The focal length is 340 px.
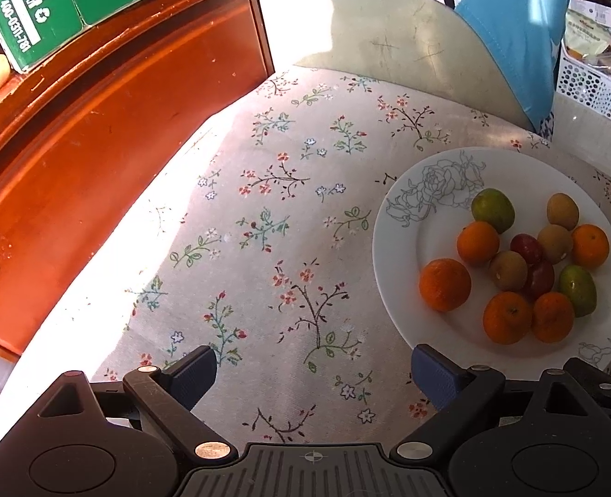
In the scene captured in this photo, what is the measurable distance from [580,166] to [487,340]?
0.686 ft

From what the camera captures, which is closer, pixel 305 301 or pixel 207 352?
pixel 207 352

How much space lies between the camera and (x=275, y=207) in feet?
0.901

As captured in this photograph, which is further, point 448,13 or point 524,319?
point 448,13

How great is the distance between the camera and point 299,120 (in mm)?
326

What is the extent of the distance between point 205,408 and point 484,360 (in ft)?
0.573

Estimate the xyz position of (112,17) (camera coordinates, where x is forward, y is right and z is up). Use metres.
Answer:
(0.189, -0.148, 0.178)

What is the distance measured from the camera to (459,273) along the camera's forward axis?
0.616ft

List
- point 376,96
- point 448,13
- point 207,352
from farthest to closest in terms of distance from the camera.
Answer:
point 376,96 → point 448,13 → point 207,352

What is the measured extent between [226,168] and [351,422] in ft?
0.774

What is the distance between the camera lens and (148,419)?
0.074 metres

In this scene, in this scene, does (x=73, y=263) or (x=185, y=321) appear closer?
(x=185, y=321)

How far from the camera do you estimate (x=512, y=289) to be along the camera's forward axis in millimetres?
186

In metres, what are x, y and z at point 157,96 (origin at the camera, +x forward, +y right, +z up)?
(0.283, -0.140, 0.144)

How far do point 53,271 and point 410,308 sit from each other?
0.301 metres

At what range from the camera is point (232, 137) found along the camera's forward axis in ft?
1.064

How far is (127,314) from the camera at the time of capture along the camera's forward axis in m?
0.241

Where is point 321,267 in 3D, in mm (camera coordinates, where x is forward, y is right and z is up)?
(236, 11, -13)

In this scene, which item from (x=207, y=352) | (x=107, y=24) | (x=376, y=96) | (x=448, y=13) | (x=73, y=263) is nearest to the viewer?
(x=207, y=352)

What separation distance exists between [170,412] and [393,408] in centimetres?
14.6

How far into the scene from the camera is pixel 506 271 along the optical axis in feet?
0.615

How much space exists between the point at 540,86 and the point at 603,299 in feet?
0.643

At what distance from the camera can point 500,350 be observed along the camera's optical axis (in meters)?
0.179
